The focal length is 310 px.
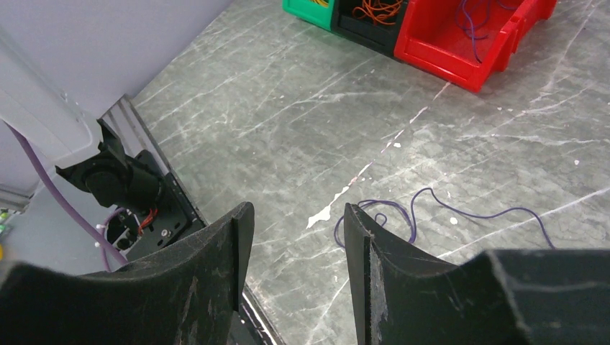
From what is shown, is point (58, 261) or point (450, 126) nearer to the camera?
point (450, 126)

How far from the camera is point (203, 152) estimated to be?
20.13 inches

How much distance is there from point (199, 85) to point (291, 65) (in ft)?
0.633

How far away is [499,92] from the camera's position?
36.6 cm

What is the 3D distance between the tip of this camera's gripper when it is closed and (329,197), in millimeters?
245

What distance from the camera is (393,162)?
38.0 cm

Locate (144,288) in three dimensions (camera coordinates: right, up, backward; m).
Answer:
(-0.028, -0.020, -0.052)

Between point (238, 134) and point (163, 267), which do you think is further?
point (238, 134)

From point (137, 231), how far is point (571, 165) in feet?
1.868

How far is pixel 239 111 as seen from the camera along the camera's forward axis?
1.701 ft

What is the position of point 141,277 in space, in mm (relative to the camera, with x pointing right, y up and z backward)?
(-33, -21, -60)

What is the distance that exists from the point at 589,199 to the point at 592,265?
348mm

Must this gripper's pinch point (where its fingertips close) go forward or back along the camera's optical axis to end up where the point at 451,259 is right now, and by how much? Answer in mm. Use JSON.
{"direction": "forward", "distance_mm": 164}

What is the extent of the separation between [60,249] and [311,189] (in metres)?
0.474

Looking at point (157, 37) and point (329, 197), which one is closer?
point (329, 197)

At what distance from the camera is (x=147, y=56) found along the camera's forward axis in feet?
2.120

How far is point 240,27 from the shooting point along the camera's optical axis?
616 millimetres

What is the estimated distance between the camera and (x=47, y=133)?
0.332 meters

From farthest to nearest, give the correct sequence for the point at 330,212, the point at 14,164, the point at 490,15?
1. the point at 14,164
2. the point at 490,15
3. the point at 330,212

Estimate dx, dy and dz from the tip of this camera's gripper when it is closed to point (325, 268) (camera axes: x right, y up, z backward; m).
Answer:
(0.023, -0.093, -0.208)

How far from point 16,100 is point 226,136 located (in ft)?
0.835

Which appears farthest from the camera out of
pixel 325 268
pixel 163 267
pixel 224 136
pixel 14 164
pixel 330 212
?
pixel 14 164

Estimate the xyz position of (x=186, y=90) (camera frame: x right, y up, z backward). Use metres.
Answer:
(-0.239, 0.156, -0.599)

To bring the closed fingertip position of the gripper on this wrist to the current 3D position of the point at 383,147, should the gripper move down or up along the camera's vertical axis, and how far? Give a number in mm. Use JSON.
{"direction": "up", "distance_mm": 48}

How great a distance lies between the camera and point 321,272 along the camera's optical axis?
0.357m

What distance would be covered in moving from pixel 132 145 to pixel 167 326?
61.4 cm

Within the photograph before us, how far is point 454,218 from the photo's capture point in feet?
1.078
